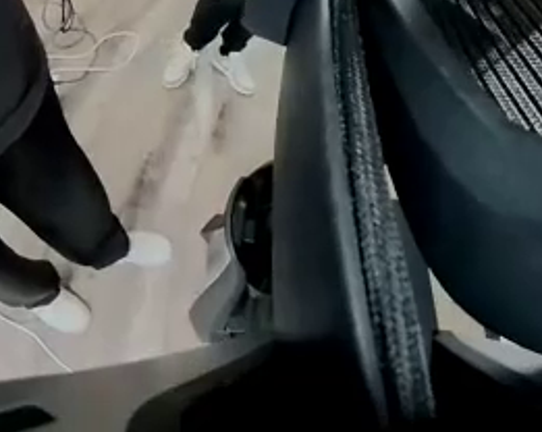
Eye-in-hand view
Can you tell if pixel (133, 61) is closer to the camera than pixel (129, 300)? no
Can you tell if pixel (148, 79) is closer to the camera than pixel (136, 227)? no
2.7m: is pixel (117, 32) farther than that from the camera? no
